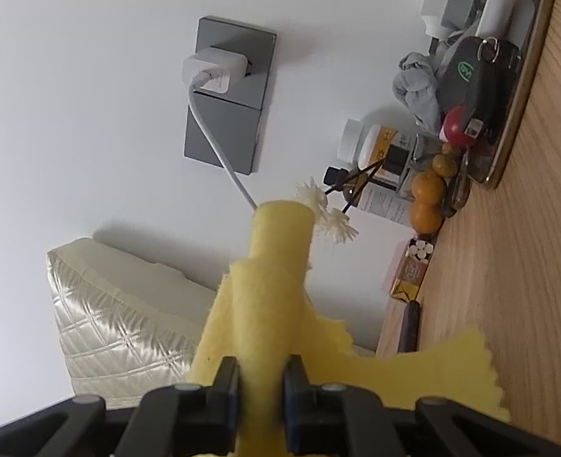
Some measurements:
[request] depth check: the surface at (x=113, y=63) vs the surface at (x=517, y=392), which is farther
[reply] surface at (x=113, y=63)
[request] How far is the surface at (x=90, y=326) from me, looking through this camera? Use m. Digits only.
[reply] 0.615
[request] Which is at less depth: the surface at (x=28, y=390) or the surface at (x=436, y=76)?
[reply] surface at (x=436, y=76)
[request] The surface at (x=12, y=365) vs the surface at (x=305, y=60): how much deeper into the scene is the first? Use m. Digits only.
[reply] 0.627
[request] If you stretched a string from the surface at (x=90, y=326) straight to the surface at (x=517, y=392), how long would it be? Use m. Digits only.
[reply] 0.606
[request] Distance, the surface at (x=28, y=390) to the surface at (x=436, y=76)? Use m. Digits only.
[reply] 1.290
